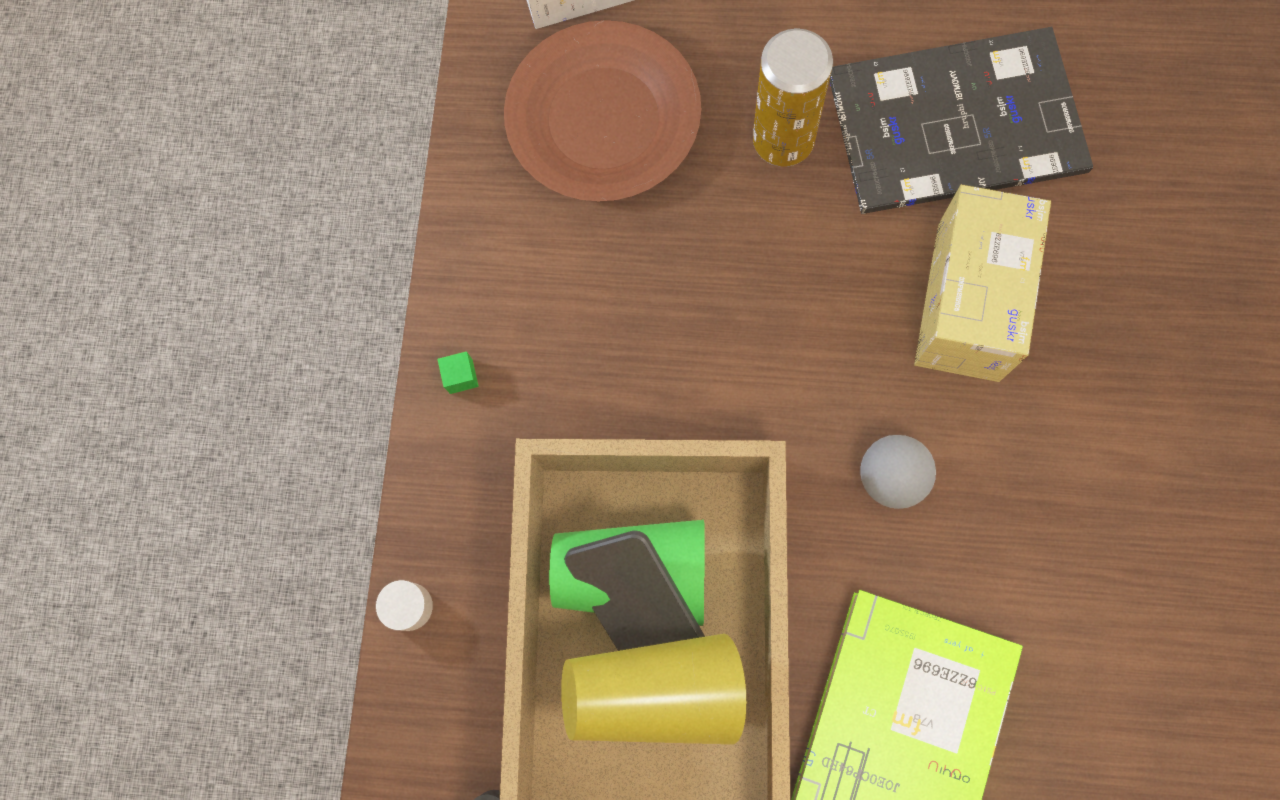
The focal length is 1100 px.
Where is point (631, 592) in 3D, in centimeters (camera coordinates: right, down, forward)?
(-0.6, 13.8, 79.1)

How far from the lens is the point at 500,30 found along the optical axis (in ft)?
3.229

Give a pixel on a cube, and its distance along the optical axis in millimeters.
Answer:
[458, 372], 888 millimeters

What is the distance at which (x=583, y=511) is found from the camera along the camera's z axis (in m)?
0.879

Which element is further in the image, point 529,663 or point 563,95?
point 563,95

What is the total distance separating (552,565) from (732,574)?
5.87 inches

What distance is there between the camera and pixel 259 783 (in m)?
1.666

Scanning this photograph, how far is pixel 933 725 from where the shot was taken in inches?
31.62

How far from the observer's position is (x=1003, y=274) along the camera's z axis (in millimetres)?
825

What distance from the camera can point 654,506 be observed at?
877mm

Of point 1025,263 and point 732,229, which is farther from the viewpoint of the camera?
point 732,229

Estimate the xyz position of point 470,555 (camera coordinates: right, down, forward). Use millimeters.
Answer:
(-135, 124, 878)

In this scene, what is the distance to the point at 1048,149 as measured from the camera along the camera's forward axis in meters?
0.921

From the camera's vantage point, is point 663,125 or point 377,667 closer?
point 377,667

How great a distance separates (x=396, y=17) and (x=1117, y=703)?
5.412ft

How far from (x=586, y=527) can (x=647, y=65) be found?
15.92 inches

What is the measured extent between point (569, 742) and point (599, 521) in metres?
0.170

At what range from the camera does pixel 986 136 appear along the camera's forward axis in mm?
926

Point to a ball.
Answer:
[898,471]
